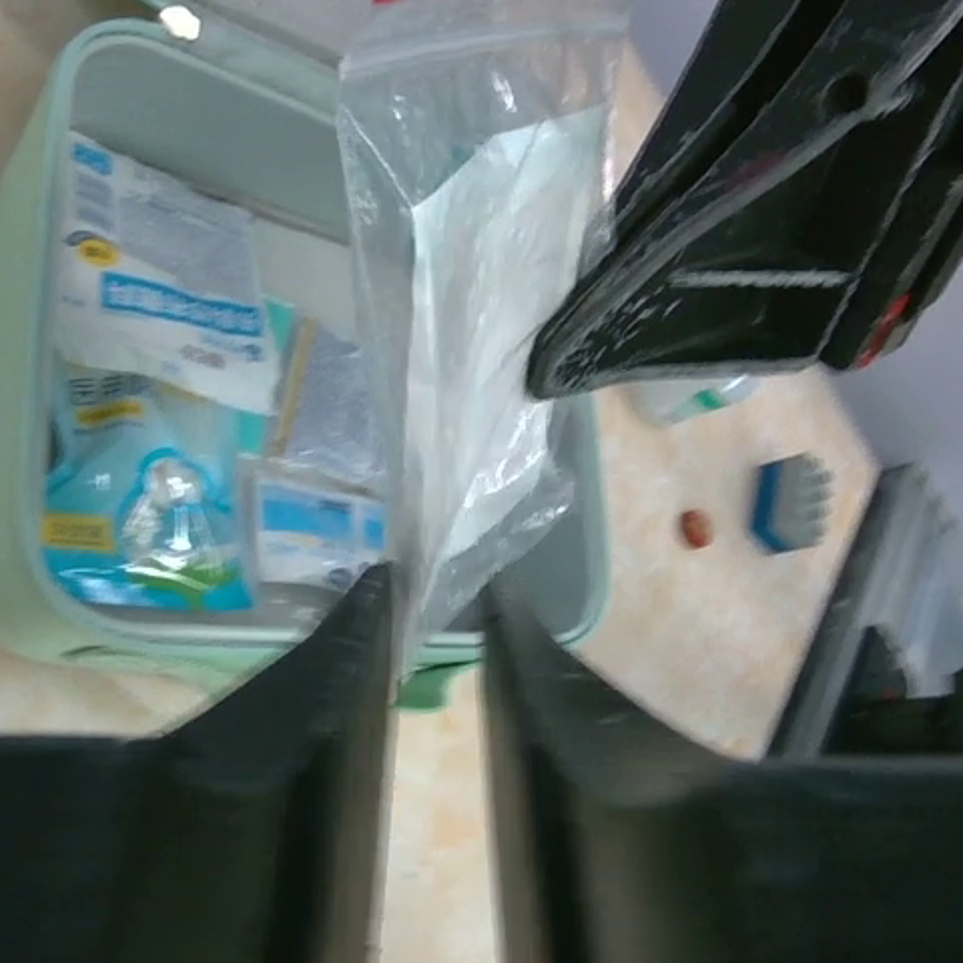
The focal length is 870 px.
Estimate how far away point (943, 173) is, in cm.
17.9
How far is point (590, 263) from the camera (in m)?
0.176
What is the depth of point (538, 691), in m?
0.087
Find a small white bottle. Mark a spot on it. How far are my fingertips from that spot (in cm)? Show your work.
Where the fingertips would meet: at (431, 594), depth: about 14.9 cm
Small white bottle: at (681, 402), depth: about 57.3 cm
Ahead = object depth - fingertip depth = 57.3 - 14.9 = 42.4 cm
Right of the fingertips: about 16.5 cm
Down from the fingertips: about -7.2 cm
Straight-line distance = sqrt(ahead^2 + right^2 + down^2) = sqrt(42.4^2 + 16.5^2 + (-7.2)^2) = 46.1 cm
